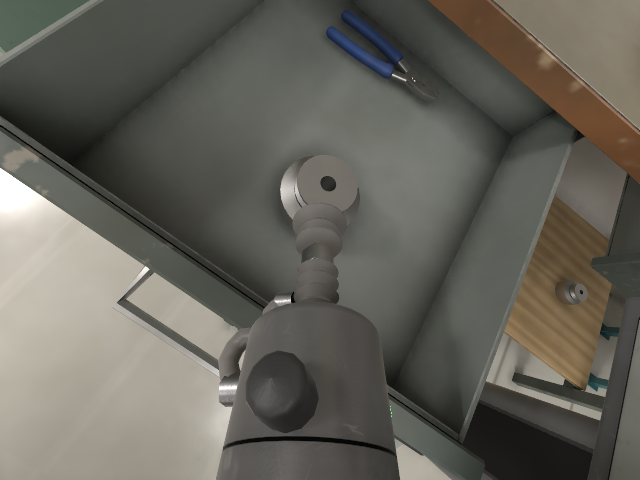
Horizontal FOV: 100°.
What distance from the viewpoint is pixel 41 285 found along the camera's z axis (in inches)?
31.88

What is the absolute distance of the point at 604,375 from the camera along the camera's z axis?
1275mm

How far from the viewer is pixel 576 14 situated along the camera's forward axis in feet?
0.87

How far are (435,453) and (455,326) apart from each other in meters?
0.12

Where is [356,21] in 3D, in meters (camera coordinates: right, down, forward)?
(0.050, -0.297, 0.368)

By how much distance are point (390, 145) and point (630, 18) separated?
10.72 inches

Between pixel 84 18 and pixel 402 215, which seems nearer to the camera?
pixel 84 18

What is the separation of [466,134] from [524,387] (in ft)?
4.02

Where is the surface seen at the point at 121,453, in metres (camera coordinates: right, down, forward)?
(-0.569, 0.612, 0.776)

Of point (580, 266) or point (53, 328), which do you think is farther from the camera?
point (580, 266)

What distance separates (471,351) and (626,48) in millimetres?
344

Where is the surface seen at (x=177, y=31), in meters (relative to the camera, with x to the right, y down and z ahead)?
(-0.140, -0.205, 0.266)

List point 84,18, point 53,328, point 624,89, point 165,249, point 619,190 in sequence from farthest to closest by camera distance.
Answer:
point 619,190, point 53,328, point 624,89, point 84,18, point 165,249

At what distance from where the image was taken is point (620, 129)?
0.842ft

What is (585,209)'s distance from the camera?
111.8cm

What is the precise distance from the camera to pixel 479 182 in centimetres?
38.0

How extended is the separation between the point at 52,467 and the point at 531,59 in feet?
4.27

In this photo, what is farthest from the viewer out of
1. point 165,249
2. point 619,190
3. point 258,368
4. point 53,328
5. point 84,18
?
point 619,190

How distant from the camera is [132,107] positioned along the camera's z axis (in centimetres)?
27.7

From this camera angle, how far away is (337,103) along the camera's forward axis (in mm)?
347

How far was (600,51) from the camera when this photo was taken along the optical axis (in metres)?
0.26

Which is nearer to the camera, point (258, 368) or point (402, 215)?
point (258, 368)

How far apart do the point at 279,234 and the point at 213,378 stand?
0.79 m
